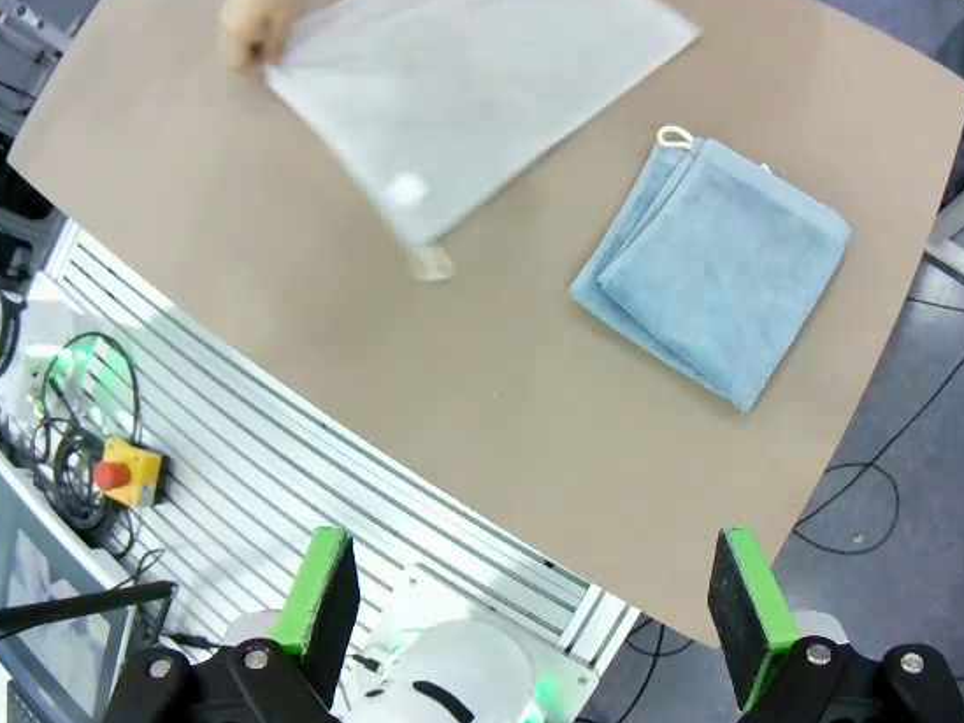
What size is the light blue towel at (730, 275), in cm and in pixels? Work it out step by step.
Physical size ≈ 17.6 cm
Edge pixels: (624, 209), (803, 321)
Size in the image = √((803 − 624)² + (321 − 209)²) = 211 px
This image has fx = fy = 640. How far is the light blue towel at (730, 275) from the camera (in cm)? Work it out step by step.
Distance = focal length × physical size / size in the image = 640 × 17.6 / 211 = 53.4 cm
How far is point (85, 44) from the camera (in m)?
0.733
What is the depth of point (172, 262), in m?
0.623
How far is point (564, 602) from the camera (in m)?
0.637
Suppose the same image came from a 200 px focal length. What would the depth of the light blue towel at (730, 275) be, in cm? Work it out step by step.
Distance = focal length × physical size / size in the image = 200 × 17.6 / 211 = 16.7 cm
